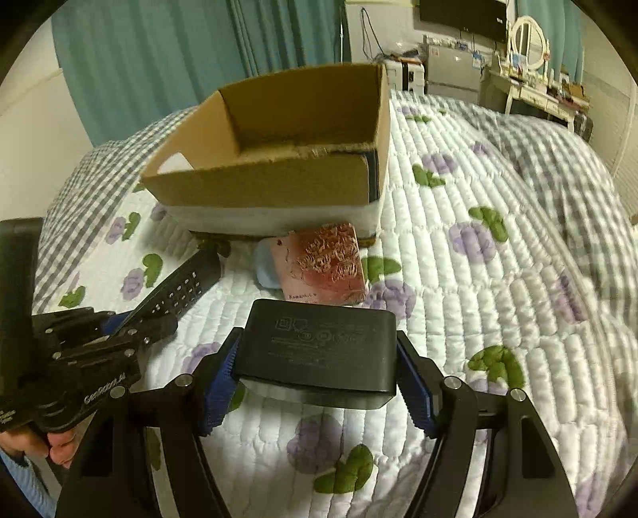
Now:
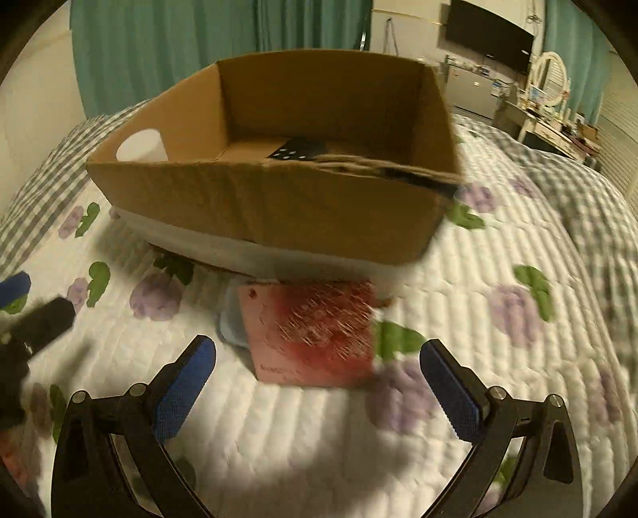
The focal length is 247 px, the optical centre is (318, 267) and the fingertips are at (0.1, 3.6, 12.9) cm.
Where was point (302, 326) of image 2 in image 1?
[313, 259]
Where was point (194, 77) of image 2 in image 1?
[204, 105]
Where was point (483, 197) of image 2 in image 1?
[445, 162]
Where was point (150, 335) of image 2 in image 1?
[204, 296]
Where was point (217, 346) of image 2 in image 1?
[257, 291]
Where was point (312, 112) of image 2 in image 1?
[299, 116]
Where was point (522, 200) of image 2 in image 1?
[479, 158]
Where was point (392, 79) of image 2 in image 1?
[354, 82]
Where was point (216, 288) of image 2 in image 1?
[249, 255]
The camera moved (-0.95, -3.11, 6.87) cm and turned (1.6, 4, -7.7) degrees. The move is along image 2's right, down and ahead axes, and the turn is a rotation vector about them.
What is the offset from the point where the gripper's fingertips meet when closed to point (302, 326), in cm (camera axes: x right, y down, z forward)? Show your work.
In image 1: (313, 259)
Lens distortion: small
Corrected for the turn = (313, 259) rotated by (-1.6, -4, 7.7) degrees = (296, 264)
Parallax in y = 264 - 326 = -62 px
Pixels from centre = 264 - 267 = -3 px
Depth = (focal length * move down - pixels from centre * move ahead) / parallax = (247 * (-3.11) - (-3) * 6.87) / (-62) = (-768.17 - (-20.61)) / (-62) = -747.56 / (-62) = 12.1 cm
Right of the camera = (x - centre x) * depth / focal length = (302 - 318) * 12.1 / 247 = -0.8 cm
Down from the camera = (y - centre y) * depth / focal length = (326 - 267) * 12.1 / 247 = 2.9 cm
Offset = (right, down, depth) - fingertips = (-0.8, 2.9, 12.1) - (0.1, 3.6, 12.9) = (-0.9, -0.7, -0.8) cm
Between the fingers? yes
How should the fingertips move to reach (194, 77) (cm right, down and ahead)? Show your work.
In image 1: (204, 105)
Lens distortion: too large to triangulate
Depth ≈ 16.0 cm
Right of the camera ≈ -11.8 cm
Down from the camera ≈ -18.1 cm
Offset = (right, down, depth) - fingertips = (-11.8, -18.1, 16.0) - (0.1, 3.6, 12.9) = (-11.9, -21.7, 3.1) cm
Between the fingers? no
